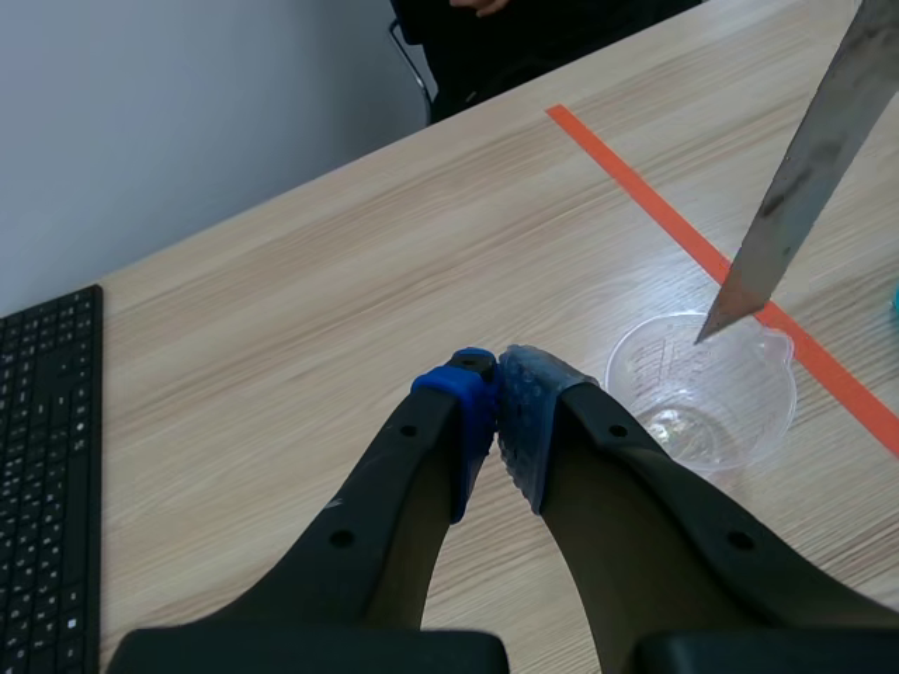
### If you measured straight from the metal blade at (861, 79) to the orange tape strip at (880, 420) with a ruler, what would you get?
Roughly 287 mm.

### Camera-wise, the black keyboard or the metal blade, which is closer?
The metal blade.

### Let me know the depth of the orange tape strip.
Roughly 339 mm.

